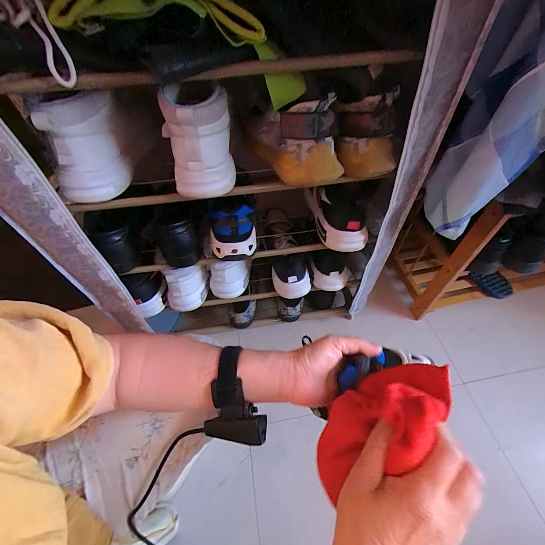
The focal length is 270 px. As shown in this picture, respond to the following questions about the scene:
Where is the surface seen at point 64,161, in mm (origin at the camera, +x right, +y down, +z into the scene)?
(-293, -157, 381)

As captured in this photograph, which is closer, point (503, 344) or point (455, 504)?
point (455, 504)

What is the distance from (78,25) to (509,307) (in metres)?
1.140

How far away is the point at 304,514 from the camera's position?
58.7 cm

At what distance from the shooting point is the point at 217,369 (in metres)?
0.308

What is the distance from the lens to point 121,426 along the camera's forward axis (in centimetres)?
34.0

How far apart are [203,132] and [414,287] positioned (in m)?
0.803

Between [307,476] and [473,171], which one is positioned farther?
[307,476]

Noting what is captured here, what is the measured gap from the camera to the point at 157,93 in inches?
13.09

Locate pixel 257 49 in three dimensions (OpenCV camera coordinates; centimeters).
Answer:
(-1.7, -25.1, 30.4)

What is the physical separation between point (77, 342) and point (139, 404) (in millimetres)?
102

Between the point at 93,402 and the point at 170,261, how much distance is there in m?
0.325

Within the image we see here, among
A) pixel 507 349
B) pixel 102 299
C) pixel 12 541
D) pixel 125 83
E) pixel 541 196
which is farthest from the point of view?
pixel 507 349

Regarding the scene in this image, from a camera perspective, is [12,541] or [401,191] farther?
[401,191]

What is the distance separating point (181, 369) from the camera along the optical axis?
0.303 meters

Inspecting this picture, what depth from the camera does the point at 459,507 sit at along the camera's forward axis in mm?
207

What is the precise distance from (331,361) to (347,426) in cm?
6.6

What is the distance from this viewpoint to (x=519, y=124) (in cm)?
35.0

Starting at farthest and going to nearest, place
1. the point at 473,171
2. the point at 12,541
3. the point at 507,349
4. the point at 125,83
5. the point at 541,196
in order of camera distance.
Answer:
1. the point at 507,349
2. the point at 541,196
3. the point at 473,171
4. the point at 125,83
5. the point at 12,541

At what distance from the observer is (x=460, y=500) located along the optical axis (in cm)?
20.8

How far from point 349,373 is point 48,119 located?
498mm

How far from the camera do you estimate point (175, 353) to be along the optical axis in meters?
0.313

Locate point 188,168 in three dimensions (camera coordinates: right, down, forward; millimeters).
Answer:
(-121, -149, 389)
